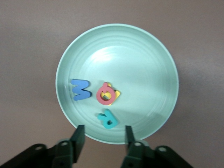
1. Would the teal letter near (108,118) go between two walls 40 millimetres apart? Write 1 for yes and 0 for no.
1
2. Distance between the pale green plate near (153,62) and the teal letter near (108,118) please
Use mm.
Roughly 126 millimetres
